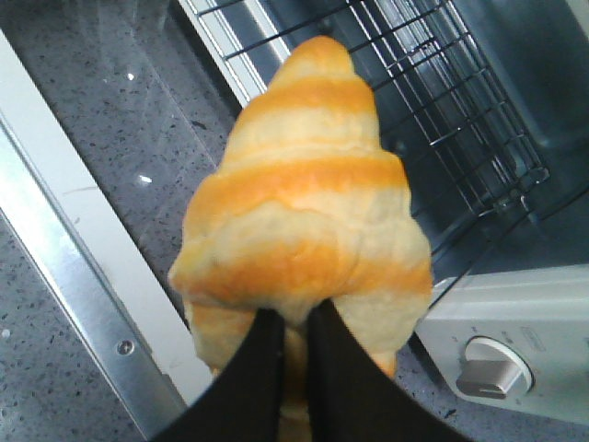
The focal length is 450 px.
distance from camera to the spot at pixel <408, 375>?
~31.4 cm
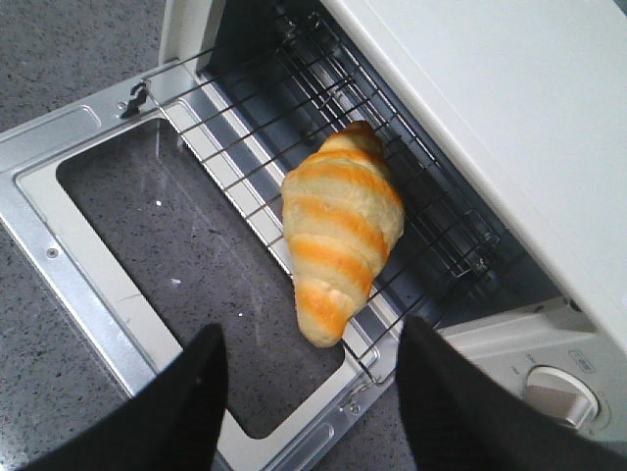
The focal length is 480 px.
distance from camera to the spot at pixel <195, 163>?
~38.5 cm
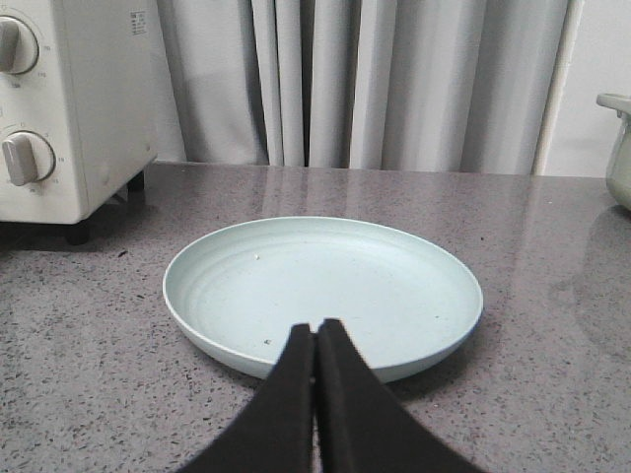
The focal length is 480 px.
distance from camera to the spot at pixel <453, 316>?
~30.5 cm
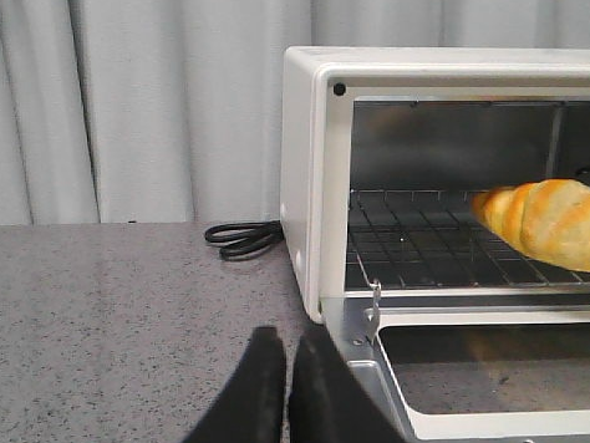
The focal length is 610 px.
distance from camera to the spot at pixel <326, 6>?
~67.4 cm
